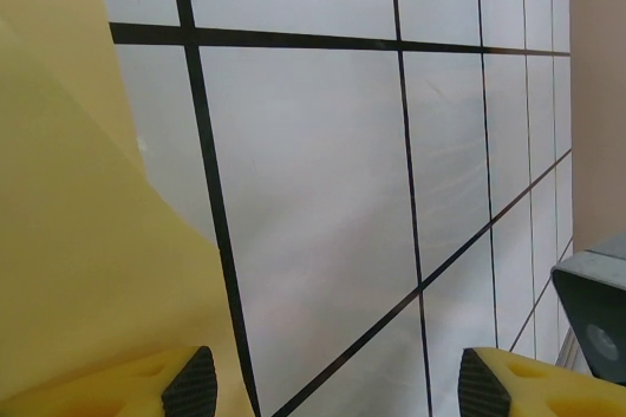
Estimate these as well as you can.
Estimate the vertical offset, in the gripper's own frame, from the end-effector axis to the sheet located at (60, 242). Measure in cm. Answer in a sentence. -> In the eye-in-hand camera, the up/down gap between the gripper's aim and the sheet located at (60, 242) is 3.0 cm up.
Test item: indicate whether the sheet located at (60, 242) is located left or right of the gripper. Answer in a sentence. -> For alignment with the sheet located at (60, 242), the direction of travel is left.
